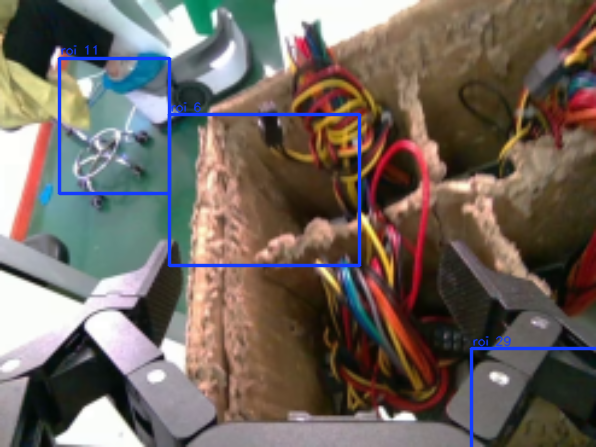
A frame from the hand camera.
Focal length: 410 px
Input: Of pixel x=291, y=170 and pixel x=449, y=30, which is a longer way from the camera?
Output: pixel x=291, y=170
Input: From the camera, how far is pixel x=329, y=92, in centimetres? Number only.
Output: 18.1
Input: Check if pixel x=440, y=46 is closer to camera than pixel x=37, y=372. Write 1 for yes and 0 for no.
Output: 0
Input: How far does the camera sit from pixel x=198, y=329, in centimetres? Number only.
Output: 14.7
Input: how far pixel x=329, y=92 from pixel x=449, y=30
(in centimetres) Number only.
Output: 6.6
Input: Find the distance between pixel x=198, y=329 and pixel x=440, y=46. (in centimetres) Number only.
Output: 16.8
